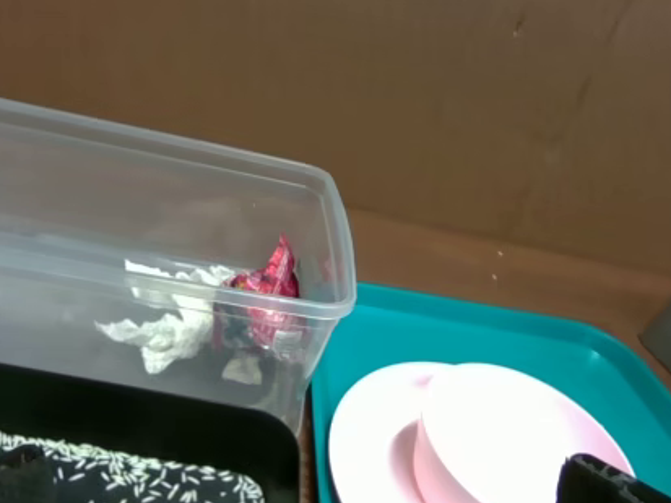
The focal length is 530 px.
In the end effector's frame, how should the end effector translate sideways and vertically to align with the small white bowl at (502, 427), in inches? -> 4.4 inches right and 5.2 inches down
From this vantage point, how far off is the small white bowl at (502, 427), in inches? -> approximately 11.9 inches
